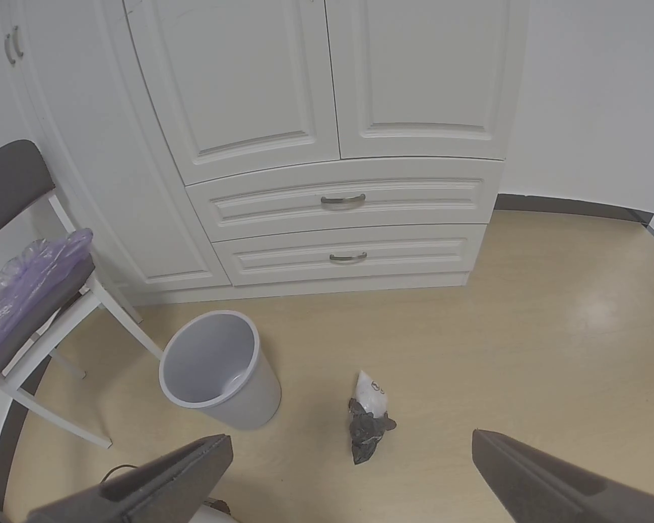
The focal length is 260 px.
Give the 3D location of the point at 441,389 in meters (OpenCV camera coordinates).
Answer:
(0.295, 0.321, 0.578)

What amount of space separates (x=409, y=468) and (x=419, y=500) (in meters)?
0.075

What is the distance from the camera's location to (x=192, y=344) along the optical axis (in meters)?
0.557

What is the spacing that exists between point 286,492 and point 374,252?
2.170ft

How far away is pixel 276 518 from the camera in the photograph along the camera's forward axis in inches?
15.39

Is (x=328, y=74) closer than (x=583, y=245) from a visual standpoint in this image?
Yes

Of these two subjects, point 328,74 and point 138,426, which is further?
point 138,426

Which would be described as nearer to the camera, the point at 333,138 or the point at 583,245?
the point at 333,138

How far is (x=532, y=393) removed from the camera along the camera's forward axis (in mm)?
513

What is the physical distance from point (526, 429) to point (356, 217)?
699mm

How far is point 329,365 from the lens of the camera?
0.681 metres

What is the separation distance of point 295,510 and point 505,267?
105.0cm

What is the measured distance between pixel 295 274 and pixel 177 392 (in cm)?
48.4

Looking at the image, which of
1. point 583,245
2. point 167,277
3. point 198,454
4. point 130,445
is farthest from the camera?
point 583,245

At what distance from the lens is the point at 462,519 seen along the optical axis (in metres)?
0.333

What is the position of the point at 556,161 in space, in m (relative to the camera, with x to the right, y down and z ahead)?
(1.115, -0.551, 1.008)

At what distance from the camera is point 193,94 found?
1.629 ft

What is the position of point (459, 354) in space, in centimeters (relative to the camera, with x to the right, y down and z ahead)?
(37.3, 25.2, 64.6)

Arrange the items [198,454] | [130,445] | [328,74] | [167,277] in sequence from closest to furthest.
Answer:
1. [198,454]
2. [328,74]
3. [130,445]
4. [167,277]

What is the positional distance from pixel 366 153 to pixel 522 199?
3.584 ft

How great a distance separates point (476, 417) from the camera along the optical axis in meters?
0.501

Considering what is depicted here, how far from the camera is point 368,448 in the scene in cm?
41.8

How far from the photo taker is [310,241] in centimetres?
74.3
